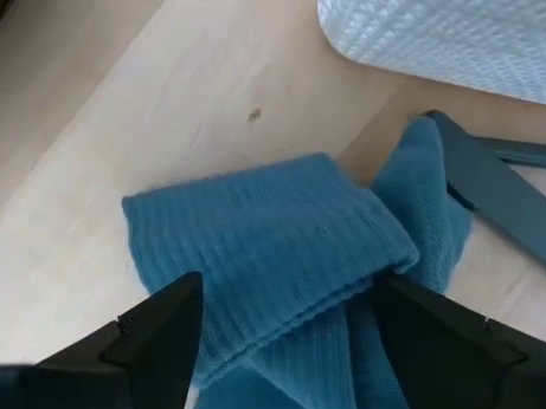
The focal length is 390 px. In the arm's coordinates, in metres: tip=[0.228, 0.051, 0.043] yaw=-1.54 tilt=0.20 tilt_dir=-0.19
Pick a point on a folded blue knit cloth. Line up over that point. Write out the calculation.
Folded blue knit cloth: pixel (275, 255)
Spot straight below the gripper: (284, 283)
Offset right in the image ~ -0.002 m
Offset up in the image ~ 0.006 m
Image right, in the arm's axes = (cos(yaw), sin(yaw)) = (cos(-1.54), sin(-1.54)) = (0.031, -1.000)
Image up, in the arm's axes = (-sin(yaw), cos(yaw)) = (1.000, 0.031)
Move = offset right * image right + offset up * image up = -0.002 * (0.031, -1.000) + 0.006 * (1.000, 0.031) = (0.006, 0.002) m
New position = tip + move = (0.228, 0.051) + (0.006, 0.002) = (0.234, 0.053) m
Length of the move = sqrt(0.006**2 + 0.002**2) = 0.006 m
Lined up already (within 0.02 m)? 0.006 < 0.02, so yes
